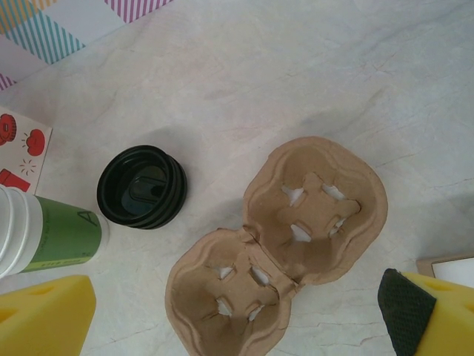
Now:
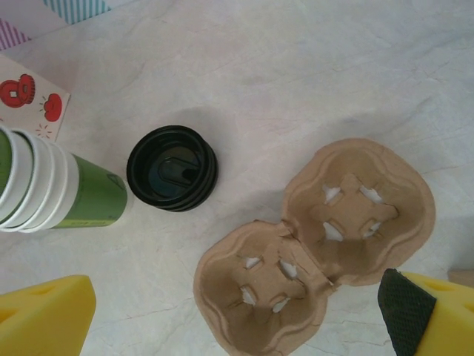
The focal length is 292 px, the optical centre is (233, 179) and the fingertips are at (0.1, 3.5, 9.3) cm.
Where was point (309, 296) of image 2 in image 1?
[279, 300]
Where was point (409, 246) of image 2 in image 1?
[364, 238]
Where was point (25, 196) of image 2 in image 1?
out of view
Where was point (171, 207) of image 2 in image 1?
[141, 224]
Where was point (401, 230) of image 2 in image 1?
[358, 223]
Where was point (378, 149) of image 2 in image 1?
[327, 144]
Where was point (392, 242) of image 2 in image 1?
[349, 236]
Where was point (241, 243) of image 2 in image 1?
[207, 253]
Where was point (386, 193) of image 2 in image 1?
[344, 188]
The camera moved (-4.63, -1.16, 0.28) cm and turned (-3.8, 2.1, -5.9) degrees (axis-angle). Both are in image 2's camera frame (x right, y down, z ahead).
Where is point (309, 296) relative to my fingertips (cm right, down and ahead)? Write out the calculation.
In image 1: (279, 300)
Lens distortion: small
Corrected for the turn = (279, 300) rotated by (3.8, -2.1, 5.9) degrees = (256, 281)
Parallax in x = 256 - 309 = -53 px
Pixels from centre = 256 - 233 = 23 px
Depth = (focal length × move right - pixels from centre × move ahead) / parallax = (292 × (-4.63) - 23 × 0.28) / (-53) = (-1351.96 - 6.44) / (-53) = -1358.4 / (-53) = 25.6 cm
Right of the camera ≈ 6.8 cm
Down from the camera ≈ 10.4 cm
From the fingertips = (right, down, depth) - fingertips = (6.8, 10.4, 25.6) - (0.1, 3.5, 9.3) = (6.7, 6.9, 16.3) cm
Would the fingertips close on that exact spot? no
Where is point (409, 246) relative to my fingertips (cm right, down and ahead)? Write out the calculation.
In image 1: (364, 238)
Lens distortion: small
Corrected for the turn = (364, 238) rotated by (3.8, -2.1, 5.9) degrees = (344, 230)
Parallax in x = 344 - 409 = -65 px
Pixels from centre = 344 - 233 = 111 px
Depth = (focal length × move right - pixels from centre × move ahead) / parallax = (292 × (-4.63) - 111 × 0.28) / (-65) = (-1351.96 - 31.08) / (-65) = -1383.04 / (-65) = 21.3 cm
Right of the camera ≈ 13.0 cm
Down from the camera ≈ 5.0 cm
From the fingertips = (right, down, depth) - fingertips = (13.0, 5.0, 21.3) - (0.1, 3.5, 9.3) = (12.9, 1.5, 12.0) cm
Would the fingertips close on that exact spot? no
